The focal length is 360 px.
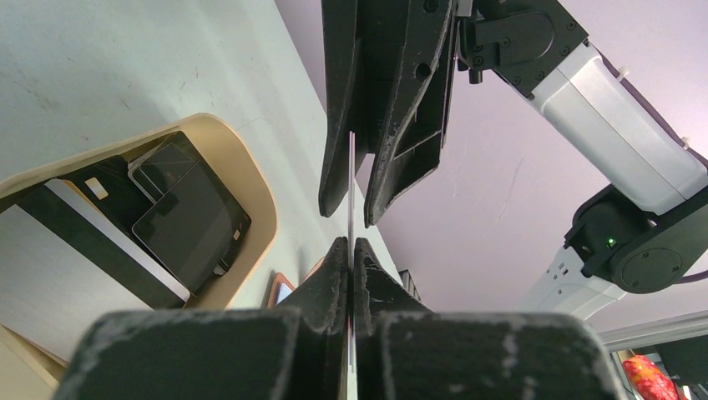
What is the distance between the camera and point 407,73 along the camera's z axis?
180 millimetres

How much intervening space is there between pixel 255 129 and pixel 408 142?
0.781 feet

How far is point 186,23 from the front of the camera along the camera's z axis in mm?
334

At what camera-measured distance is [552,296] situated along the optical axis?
410 mm

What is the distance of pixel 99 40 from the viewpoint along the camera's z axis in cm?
23.2

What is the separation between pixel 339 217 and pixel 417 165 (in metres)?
0.327

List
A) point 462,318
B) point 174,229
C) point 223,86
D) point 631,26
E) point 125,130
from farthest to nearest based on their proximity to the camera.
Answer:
point 631,26 → point 223,86 → point 125,130 → point 174,229 → point 462,318

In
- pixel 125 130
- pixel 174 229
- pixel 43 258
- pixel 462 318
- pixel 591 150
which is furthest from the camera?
pixel 591 150

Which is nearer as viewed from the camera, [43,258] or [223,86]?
[43,258]

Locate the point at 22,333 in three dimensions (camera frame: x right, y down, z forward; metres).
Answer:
(-0.127, 0.050, 0.136)

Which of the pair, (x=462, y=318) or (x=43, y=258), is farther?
(x=43, y=258)

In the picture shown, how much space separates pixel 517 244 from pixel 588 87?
0.540 m

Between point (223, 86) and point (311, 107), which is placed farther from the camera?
point (311, 107)

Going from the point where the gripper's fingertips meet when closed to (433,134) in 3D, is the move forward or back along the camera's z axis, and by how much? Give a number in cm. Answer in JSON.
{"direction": "forward", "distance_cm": 6.3}

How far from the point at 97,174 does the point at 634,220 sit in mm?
448

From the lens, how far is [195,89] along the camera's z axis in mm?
313

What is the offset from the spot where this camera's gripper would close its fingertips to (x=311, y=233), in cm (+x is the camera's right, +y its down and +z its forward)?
(-5.2, 2.1, 27.8)

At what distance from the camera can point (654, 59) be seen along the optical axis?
581 mm

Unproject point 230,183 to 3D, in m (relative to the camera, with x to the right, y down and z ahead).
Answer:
(-0.098, -0.014, 0.278)

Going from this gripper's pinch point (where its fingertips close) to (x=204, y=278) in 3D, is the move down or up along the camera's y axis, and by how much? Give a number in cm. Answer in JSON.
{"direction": "down", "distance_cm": 2.9}

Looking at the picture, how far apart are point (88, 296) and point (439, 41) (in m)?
0.202

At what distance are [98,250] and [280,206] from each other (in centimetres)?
22.2

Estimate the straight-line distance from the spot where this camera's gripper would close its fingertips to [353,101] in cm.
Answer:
8.5

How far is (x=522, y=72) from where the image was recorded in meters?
0.269

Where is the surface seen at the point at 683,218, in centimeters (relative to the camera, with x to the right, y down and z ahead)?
(28.9, 1.5, 31.4)

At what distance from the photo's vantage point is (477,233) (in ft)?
2.512

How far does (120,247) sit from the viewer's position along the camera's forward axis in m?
0.172
